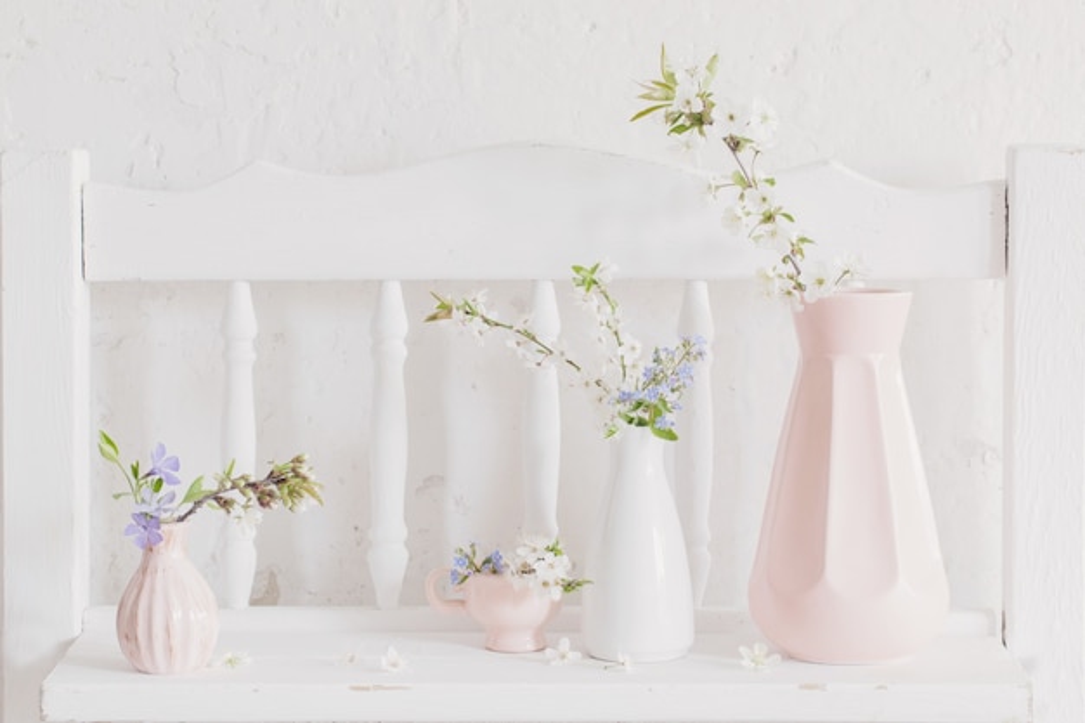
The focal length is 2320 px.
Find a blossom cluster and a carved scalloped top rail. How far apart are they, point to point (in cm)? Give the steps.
Blossom cluster: pixel (617, 356), depth: about 169.0 cm
Carved scalloped top rail: pixel (513, 222), depth: about 176.6 cm
Offset in the image plane: about 12.7 cm
Depth offset = 176.6 - 169.0 = 7.6 cm
Straight-line distance = sqrt(offset in the image plane^2 + depth offset^2) = sqrt(12.7^2 + 7.6^2) = 14.8 cm
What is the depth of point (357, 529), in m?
1.868
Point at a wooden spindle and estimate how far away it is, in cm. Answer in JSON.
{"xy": [389, 448], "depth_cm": 179.5}
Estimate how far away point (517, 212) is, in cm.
176.5
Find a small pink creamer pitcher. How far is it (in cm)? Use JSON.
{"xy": [498, 609], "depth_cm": 169.2}
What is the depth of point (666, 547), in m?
1.683
